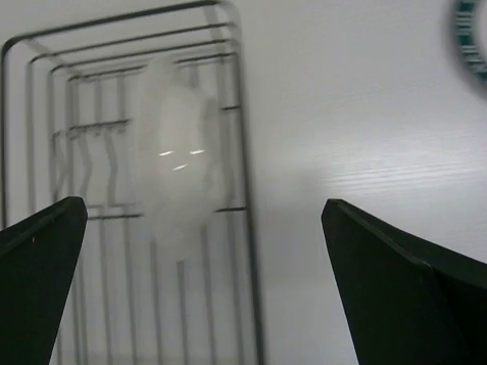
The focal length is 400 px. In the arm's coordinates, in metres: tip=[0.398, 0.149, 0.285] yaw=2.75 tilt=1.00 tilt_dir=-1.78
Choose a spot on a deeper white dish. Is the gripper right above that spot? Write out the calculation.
Deeper white dish: at (178, 153)
Spot straight below the gripper: (280, 199)
Gap right in the picture ~ -0.061 m
Gap up in the picture ~ 0.035 m
Picture right, in the arm's axes = (cos(yaw), sin(yaw)) = (cos(2.75), sin(2.75)) = (-0.924, 0.382)
Picture up, in the arm's axes = (-sin(yaw), cos(yaw)) = (-0.382, -0.924)
Move = gap right * picture right + gap up * picture up = -0.061 * (-0.924, 0.382) + 0.035 * (-0.382, -0.924) = (0.043, -0.056) m
Target = tip + move = (0.398, 0.149) + (0.043, -0.056) = (0.441, 0.093) m
Distance to move = sqrt(0.043**2 + (-0.056)**2) = 0.071 m
Lined up (within 0.02 m)? 0.071 >= 0.02, so no
